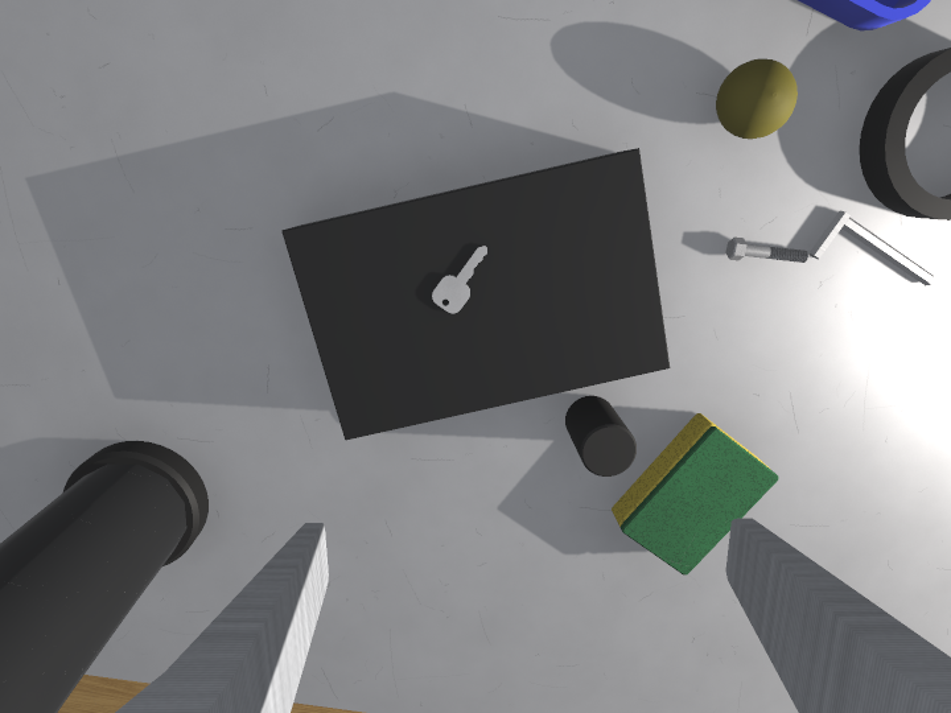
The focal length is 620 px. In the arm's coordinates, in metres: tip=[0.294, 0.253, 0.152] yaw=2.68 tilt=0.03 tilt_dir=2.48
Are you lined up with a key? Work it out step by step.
Key: at (457, 284)
Spot straight below the gripper: (475, 299)
Error right in the picture ≈ -0.010 m
Error up in the picture ≈ 0.009 m
Picture right, in the arm's axes = (cos(yaw), sin(yaw)) = (cos(2.68), sin(2.68)) = (-0.895, 0.445)
Picture up, in the arm's axes = (-sin(yaw), cos(yaw)) = (-0.445, -0.895)
Move = error right × picture right + error up × picture up = -0.010 × (-0.895, 0.445) + 0.009 × (-0.445, -0.895) = (0.005, -0.013) m
New position = tip + move = (0.294, 0.253) + (0.005, -0.013) = (0.299, 0.240) m
Distance to move = √(0.005² + (-0.013)²) = 0.014 m
Lined up (within 0.02 m)? 0.014 < 0.02, so yes
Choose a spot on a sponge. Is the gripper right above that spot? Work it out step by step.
Sponge: at (692, 494)
Spot straight below the gripper: (475, 299)
Error right in the picture ≈ 0.145 m
Error up in the picture ≈ -0.137 m
Picture right, in the arm's axes = (cos(yaw), sin(yaw)) = (cos(2.68), sin(2.68)) = (-0.895, 0.445)
Picture up, in the arm's axes = (-sin(yaw), cos(yaw)) = (-0.445, -0.895)
Move = error right × picture right + error up × picture up = 0.145 × (-0.895, 0.445) + (-0.137) × (-0.445, -0.895) = (-0.069, 0.187) m
New position = tip + move = (0.294, 0.253) + (-0.069, 0.187) = (0.225, 0.440) m
Distance to move = √((-0.069)² + 0.187²) = 0.199 m
Lined up (within 0.02 m)? 0.199 ≥ 0.02, so no
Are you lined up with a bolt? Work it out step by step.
Bolt: at (762, 251)
Spot straight below the gripper: (475, 299)
Error right in the picture ≈ 0.183 m
Error up in the picture ≈ 0.022 m
Picture right, in the arm's axes = (cos(yaw), sin(yaw)) = (cos(2.68), sin(2.68)) = (-0.895, 0.445)
Picture up, in the arm's axes = (-sin(yaw), cos(yaw)) = (-0.445, -0.895)
Move = error right × picture right + error up × picture up = 0.183 × (-0.895, 0.445) + 0.022 × (-0.445, -0.895) = (-0.174, 0.062) m
New position = tip + move = (0.294, 0.253) + (-0.174, 0.062) = (0.120, 0.315) m
Distance to move = √((-0.174)² + 0.062²) = 0.185 m
Lined up (within 0.02 m)? 0.185 ≥ 0.02, so no
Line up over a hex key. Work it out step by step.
Hex key: at (871, 243)
Spot straight below the gripper: (475, 299)
Error right in the picture ≈ 0.255 m
Error up in the picture ≈ 0.026 m
Picture right, in the arm's axes = (cos(yaw), sin(yaw)) = (cos(2.68), sin(2.68)) = (-0.895, 0.445)
Picture up, in the arm's axes = (-sin(yaw), cos(yaw)) = (-0.445, -0.895)
Move = error right × picture right + error up × picture up = 0.255 × (-0.895, 0.445) + 0.026 × (-0.445, -0.895) = (-0.240, 0.090) m
New position = tip + move = (0.294, 0.253) + (-0.240, 0.090) = (0.054, 0.343) m
Distance to move = √((-0.240)² + 0.090²) = 0.256 m
Lined up already (within 0.02 m)? 0.256 ≥ 0.02, so no
